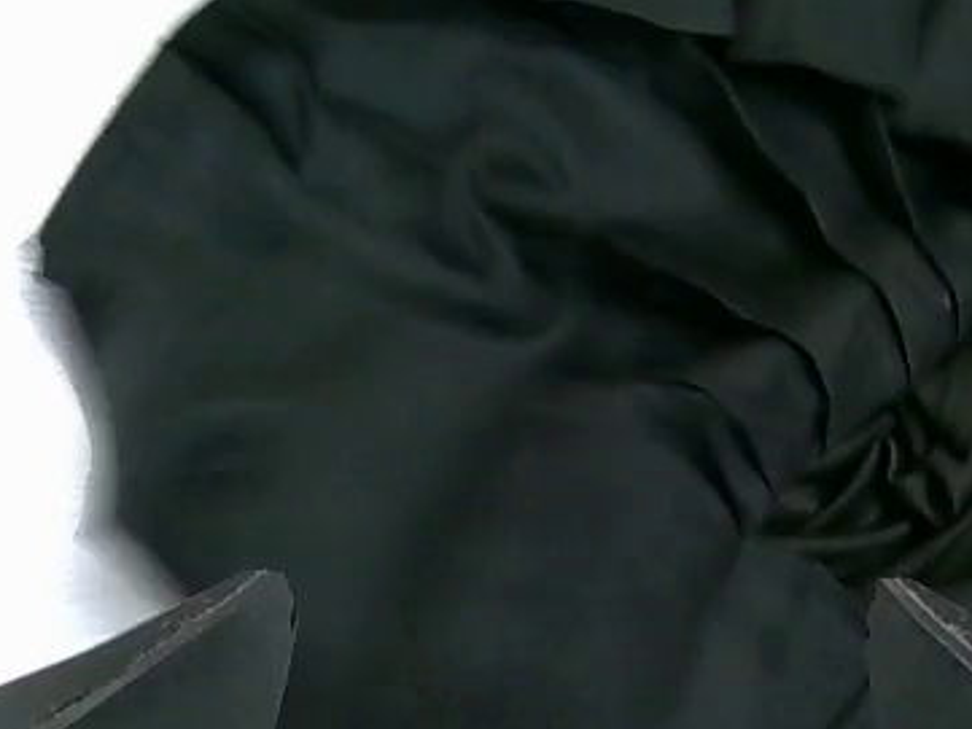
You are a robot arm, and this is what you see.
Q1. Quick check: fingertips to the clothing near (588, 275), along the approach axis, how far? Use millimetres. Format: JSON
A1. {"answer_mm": 213}

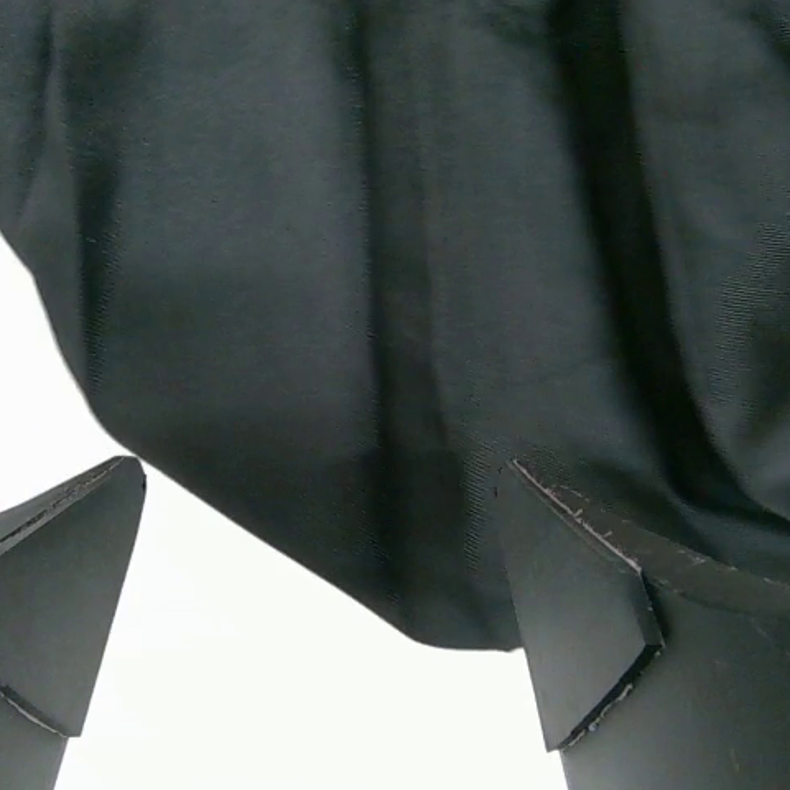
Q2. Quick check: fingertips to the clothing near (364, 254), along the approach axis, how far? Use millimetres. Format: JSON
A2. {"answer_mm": 78}

